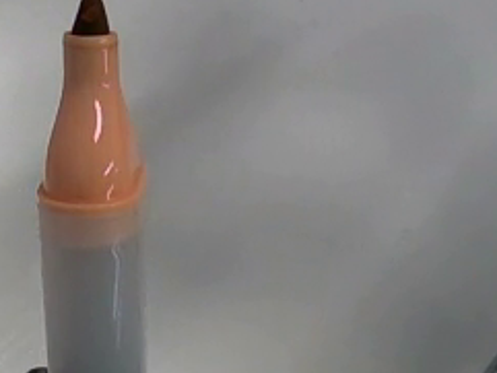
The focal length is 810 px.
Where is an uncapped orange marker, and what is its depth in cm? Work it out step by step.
Pixel: (93, 312)
Edges: (44, 306), (143, 306)
Size in the image = 143 - 44 = 99 px
Actual size: about 1.4 cm
Depth = focal length * actual size / size in the image = 810 * 1.4 / 99 = 11.5 cm
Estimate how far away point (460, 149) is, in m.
0.506
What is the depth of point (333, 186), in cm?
44.8
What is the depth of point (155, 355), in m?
0.373
